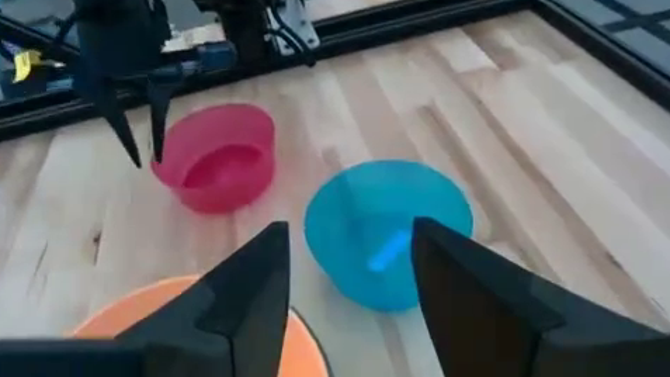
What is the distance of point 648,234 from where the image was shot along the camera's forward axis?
1.110 feet

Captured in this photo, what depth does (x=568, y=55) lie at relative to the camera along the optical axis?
49.9 centimetres

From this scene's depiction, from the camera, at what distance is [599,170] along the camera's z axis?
1.260 ft

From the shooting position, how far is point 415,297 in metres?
0.318

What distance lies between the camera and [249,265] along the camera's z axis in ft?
0.254

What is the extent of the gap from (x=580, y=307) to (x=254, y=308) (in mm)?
47

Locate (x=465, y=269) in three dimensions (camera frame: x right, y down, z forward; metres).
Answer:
(0.022, 0.014, 0.080)

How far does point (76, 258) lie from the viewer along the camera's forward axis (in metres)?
0.394

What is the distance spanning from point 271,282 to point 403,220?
303 millimetres

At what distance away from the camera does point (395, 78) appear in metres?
0.516

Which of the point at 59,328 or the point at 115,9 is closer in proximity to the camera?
the point at 115,9

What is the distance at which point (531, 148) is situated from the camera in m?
0.412

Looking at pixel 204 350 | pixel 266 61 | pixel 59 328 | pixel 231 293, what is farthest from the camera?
pixel 266 61

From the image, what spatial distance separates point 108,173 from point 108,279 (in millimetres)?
140

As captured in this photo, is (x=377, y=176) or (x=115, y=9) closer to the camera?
(x=115, y=9)

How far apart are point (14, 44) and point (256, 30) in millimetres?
272

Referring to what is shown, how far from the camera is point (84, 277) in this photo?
37.8cm

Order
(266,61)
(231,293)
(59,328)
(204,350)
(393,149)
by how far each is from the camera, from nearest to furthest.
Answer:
(204,350) < (231,293) < (59,328) < (393,149) < (266,61)

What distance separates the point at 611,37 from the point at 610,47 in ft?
0.050

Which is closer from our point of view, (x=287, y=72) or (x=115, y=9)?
(x=115, y=9)

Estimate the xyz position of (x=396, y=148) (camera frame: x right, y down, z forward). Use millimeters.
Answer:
(58, -39, 436)

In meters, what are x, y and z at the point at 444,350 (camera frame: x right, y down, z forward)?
(0.021, 0.031, 0.091)

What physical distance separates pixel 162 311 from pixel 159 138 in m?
0.364
